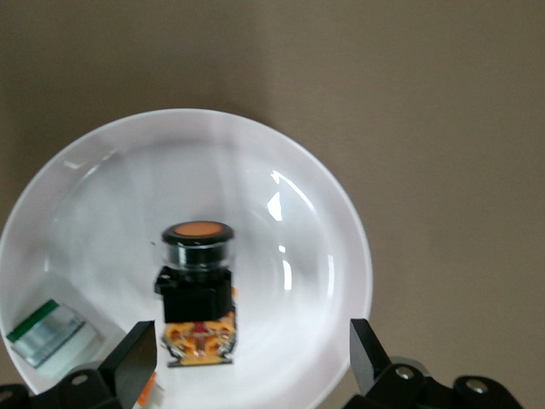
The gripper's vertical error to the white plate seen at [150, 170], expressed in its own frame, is 77 mm up.
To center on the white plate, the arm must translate left.
